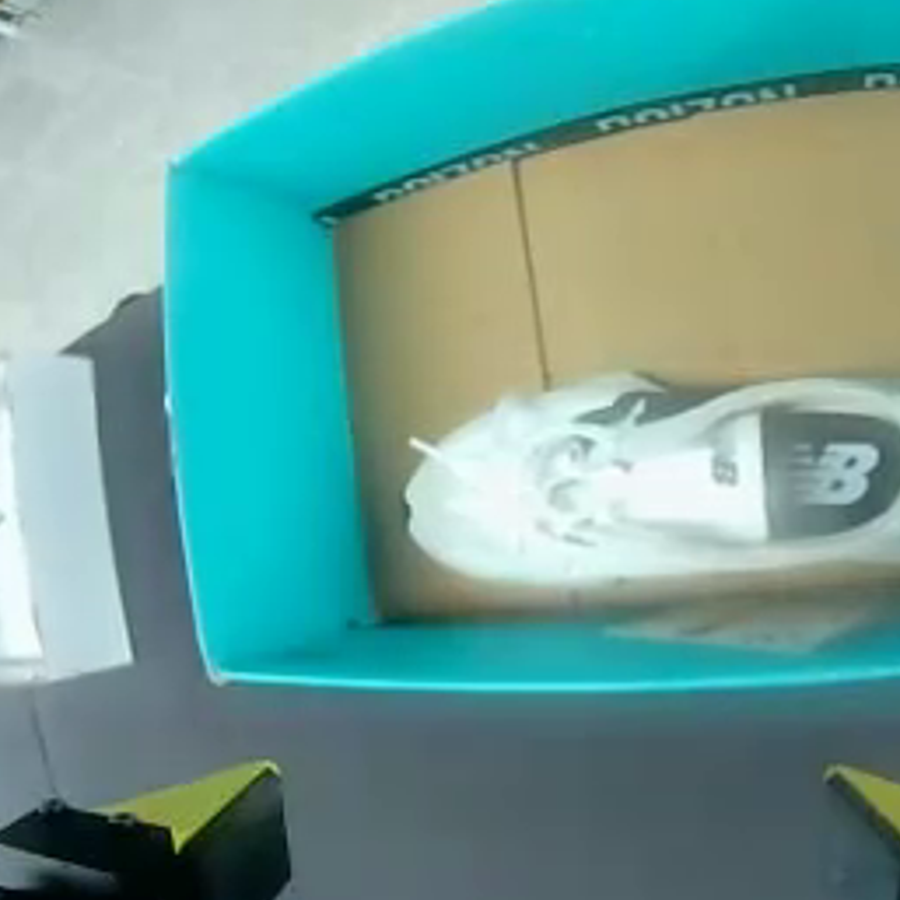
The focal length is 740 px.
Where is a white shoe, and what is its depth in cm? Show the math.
Location: (621, 478)
Endpoints: (688, 393), (688, 572)
Span in pixels = 572 - 393 = 179 px
Physical span ~ 7.8 cm
Depth = focal length * physical span / span in pixels = 740 * 7.8 / 179 = 32.2 cm
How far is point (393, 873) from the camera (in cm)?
49.7
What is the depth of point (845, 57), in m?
0.311
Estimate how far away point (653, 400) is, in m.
0.337
